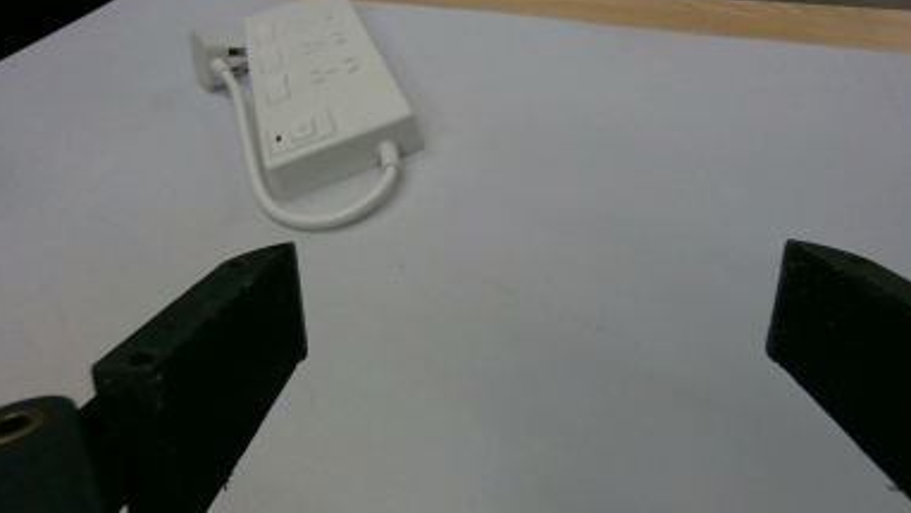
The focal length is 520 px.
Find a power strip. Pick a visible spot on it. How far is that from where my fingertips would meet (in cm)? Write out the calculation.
Where the fingertips would meet: pixel (531, 256), depth ≈ 11.2 cm
Power strip: pixel (327, 96), depth ≈ 31.2 cm
Forward = object depth − fingertip depth = 31.2 − 11.2 = 20.0 cm
Right of the fingertips ≈ -10.7 cm
Down from the fingertips ≈ -8.5 cm
Distance = √(forward² + right² + down²) = √(20.0² + (-10.7)² + (-8.5)²) = 24.2 cm
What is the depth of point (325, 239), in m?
0.265
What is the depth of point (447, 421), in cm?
19.2
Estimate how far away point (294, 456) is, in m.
0.191
